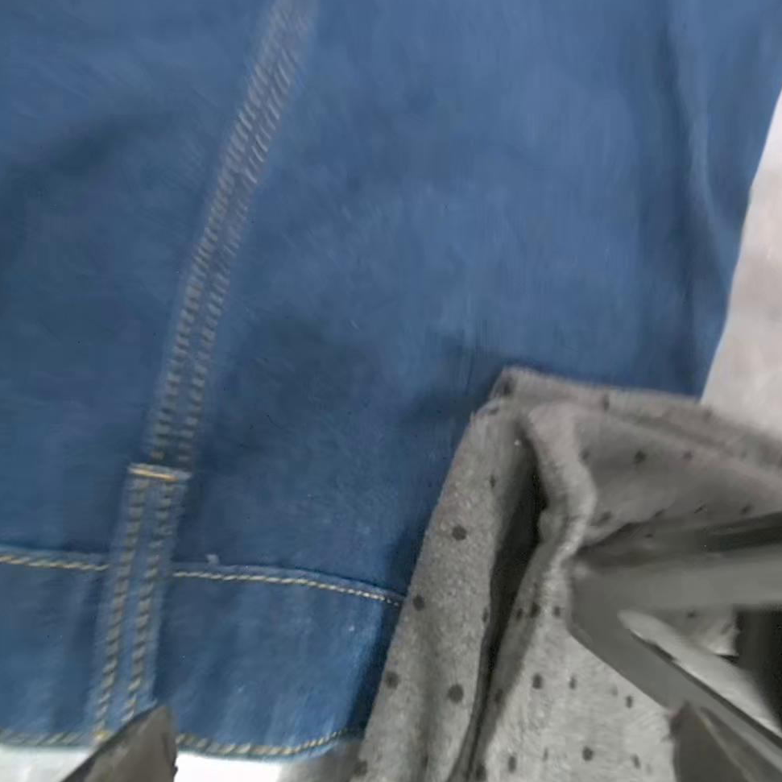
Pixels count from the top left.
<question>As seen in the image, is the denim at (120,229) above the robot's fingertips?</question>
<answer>yes</answer>
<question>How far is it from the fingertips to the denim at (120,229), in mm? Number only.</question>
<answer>130</answer>
